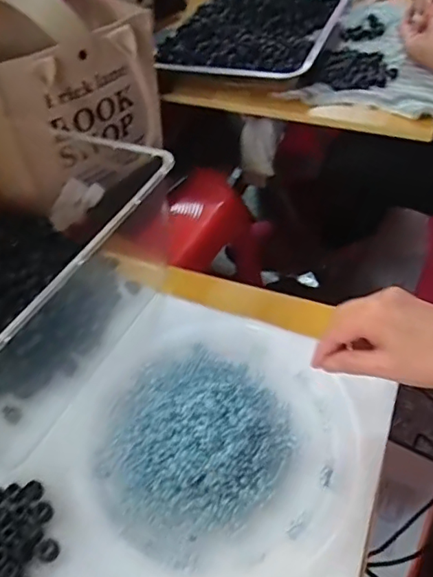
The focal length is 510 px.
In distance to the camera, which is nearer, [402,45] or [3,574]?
[3,574]

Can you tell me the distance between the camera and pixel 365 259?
51.40 inches

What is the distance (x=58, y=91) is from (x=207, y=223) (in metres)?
0.272

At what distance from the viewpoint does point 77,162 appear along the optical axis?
72.6 centimetres

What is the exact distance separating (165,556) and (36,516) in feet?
0.378

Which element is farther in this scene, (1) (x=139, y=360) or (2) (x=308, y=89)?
(2) (x=308, y=89)

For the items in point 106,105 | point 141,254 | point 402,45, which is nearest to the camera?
point 141,254

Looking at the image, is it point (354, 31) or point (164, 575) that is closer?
point (164, 575)

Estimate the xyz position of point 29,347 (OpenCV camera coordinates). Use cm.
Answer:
(-18.8, 5.9, 52.3)

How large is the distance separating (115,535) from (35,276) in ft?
0.949

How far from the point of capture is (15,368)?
1.728ft

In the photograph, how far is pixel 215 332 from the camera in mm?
545

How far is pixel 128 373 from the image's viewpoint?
0.516m

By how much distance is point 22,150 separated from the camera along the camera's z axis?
0.677m

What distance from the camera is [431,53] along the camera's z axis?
77.6 centimetres

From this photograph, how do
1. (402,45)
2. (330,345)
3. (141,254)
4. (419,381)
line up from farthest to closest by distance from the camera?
(402,45)
(141,254)
(330,345)
(419,381)

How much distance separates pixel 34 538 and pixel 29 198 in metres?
0.462

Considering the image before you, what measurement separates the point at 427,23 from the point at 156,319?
2.125 ft

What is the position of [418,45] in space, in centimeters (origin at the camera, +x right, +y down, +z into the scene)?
(31.7, -38.3, 78.7)

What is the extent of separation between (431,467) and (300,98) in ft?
1.886

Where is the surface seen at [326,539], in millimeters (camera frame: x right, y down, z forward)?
(88, 200, 415)

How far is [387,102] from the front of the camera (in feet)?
2.467

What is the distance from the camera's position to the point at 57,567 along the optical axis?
41.2 cm
